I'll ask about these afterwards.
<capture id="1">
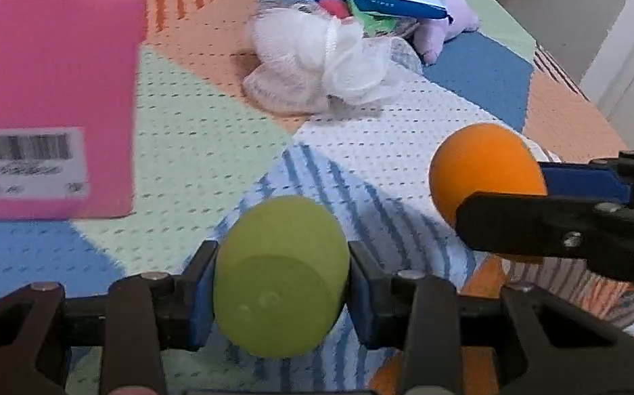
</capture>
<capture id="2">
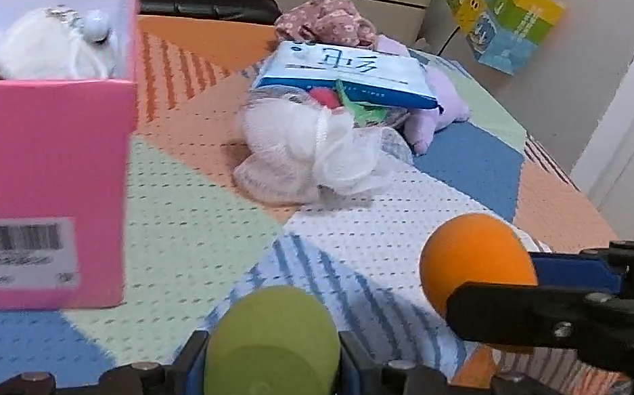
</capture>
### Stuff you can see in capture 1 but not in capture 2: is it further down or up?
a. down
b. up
a. down

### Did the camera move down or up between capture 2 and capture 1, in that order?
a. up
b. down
b. down

